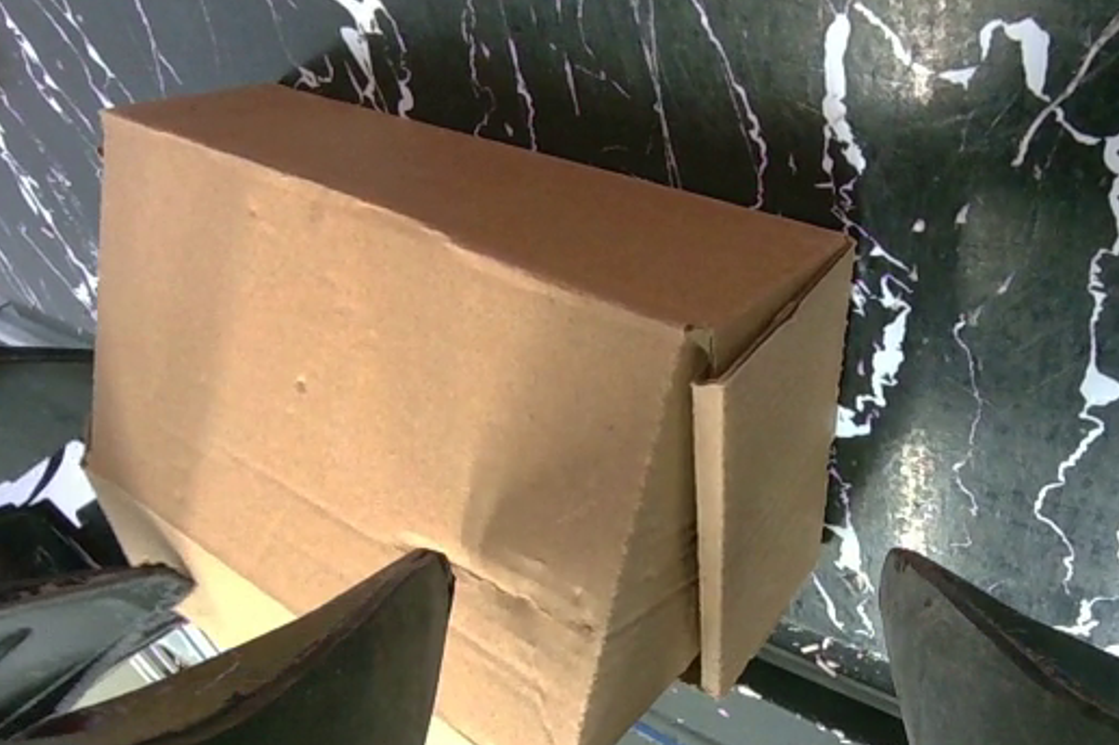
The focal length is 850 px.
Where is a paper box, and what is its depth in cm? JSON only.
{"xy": [388, 336], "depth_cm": 15.9}
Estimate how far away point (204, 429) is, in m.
0.20
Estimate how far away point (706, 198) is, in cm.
17.0
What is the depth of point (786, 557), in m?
0.19
